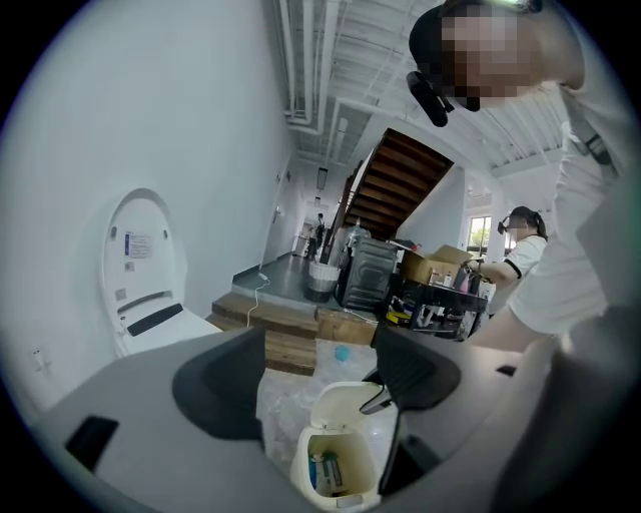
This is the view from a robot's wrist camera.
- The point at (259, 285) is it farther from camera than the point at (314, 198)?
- no
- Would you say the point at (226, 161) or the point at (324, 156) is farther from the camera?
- the point at (324, 156)
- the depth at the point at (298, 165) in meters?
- 3.10 metres
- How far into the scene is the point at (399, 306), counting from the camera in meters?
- 1.87 metres
